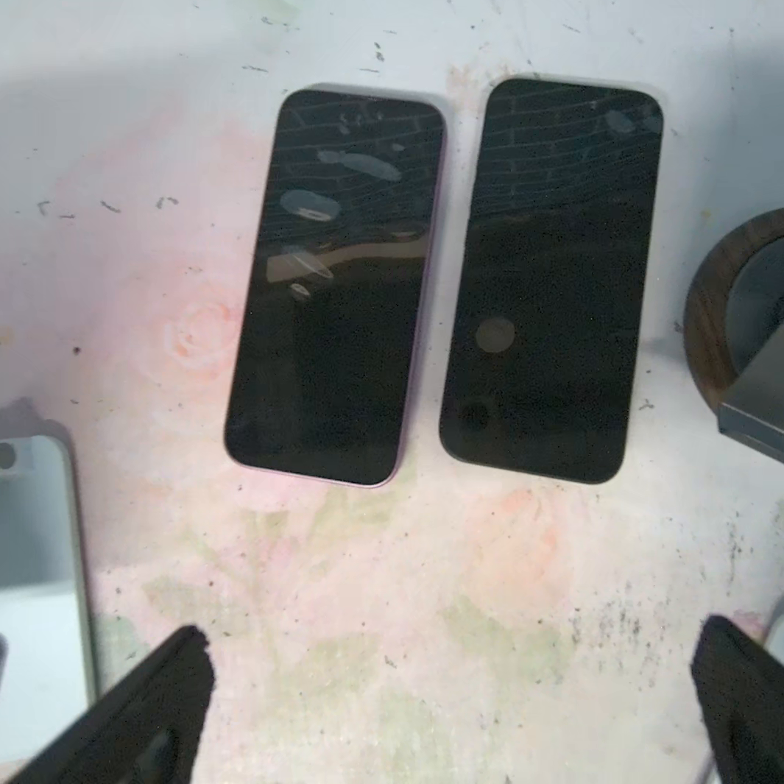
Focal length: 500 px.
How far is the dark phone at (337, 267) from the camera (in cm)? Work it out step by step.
Physical size ≈ 14.6 cm
Edges: (306, 474), (364, 95)
Apparent size = √((364 - 306)² + (474 - 95)²) = 383 px
Depth = focal length × physical size / apparent size = 500 × 14.6 / 383 = 19.1 cm
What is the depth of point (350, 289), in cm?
19.9
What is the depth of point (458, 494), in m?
0.196
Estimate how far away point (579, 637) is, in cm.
18.8
